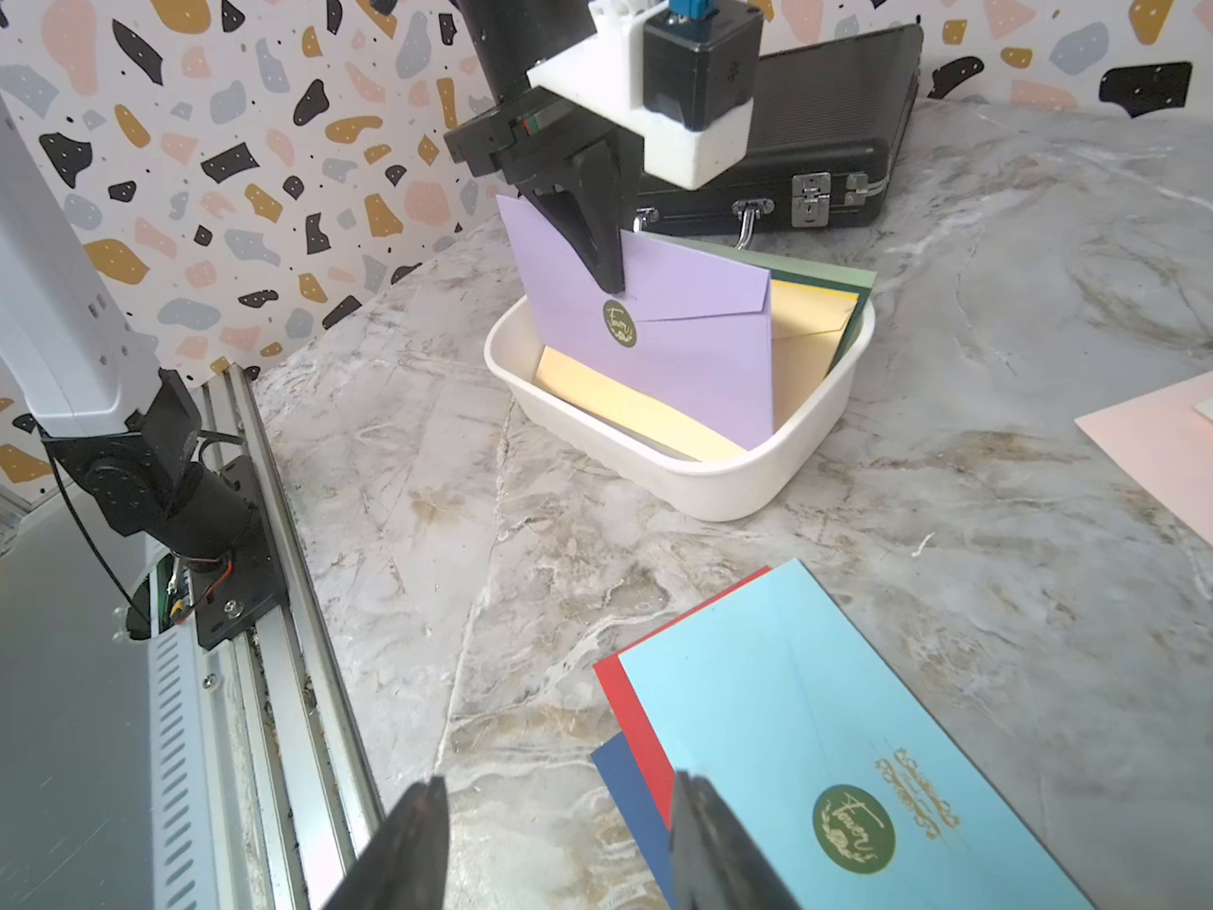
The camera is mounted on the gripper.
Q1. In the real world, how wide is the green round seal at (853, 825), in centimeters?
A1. 2.9 cm

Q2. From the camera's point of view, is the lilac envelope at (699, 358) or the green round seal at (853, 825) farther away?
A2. The lilac envelope

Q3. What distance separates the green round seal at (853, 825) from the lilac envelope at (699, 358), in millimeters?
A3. 219 mm

